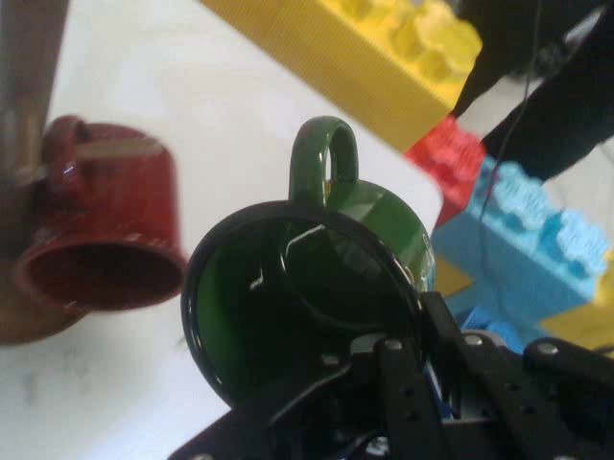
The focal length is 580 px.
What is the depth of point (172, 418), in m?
0.413
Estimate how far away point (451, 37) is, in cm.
89.9
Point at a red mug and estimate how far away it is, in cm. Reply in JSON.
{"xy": [116, 220], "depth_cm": 31.2}
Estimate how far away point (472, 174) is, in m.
1.039
